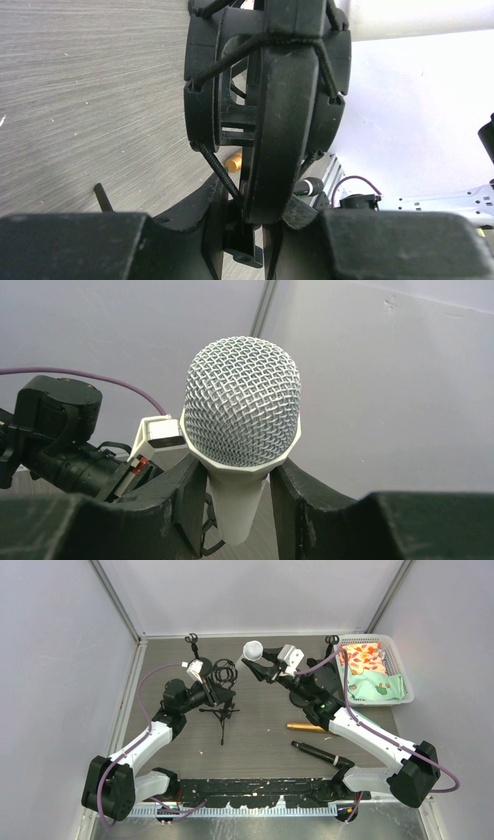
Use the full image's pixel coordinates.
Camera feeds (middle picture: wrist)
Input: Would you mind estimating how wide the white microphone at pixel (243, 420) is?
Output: 4.4 cm.
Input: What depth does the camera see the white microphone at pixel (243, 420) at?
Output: 8.4 cm.
